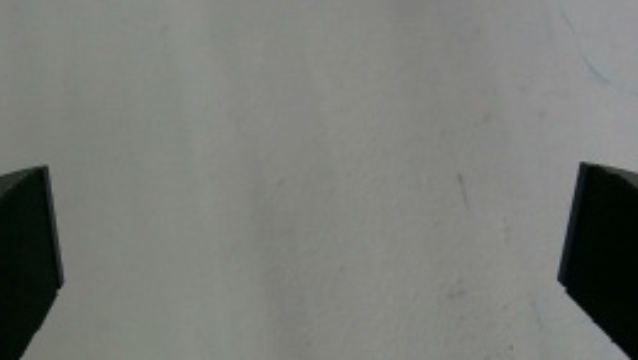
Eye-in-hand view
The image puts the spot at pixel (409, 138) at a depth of 0.22 m.
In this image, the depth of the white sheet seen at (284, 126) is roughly 0.21 m.
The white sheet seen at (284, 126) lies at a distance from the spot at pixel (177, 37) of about 0.06 m.
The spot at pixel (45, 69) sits 0.21 m from the camera.
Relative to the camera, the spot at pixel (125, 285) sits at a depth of 0.20 m.
